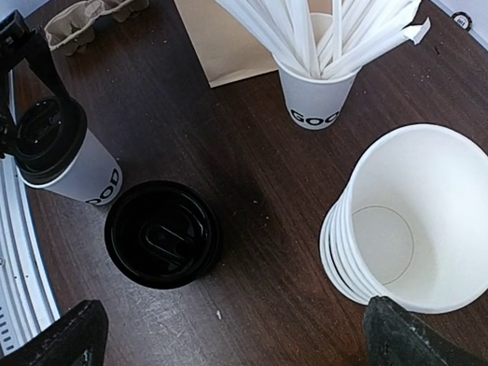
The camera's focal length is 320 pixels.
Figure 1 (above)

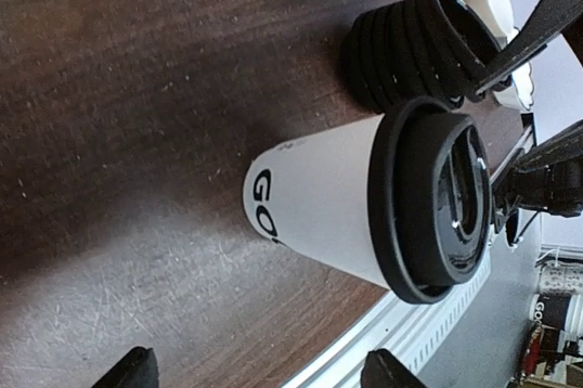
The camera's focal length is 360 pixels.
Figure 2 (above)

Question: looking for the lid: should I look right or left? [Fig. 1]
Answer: Left.

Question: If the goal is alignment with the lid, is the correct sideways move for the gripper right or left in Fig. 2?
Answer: Right.

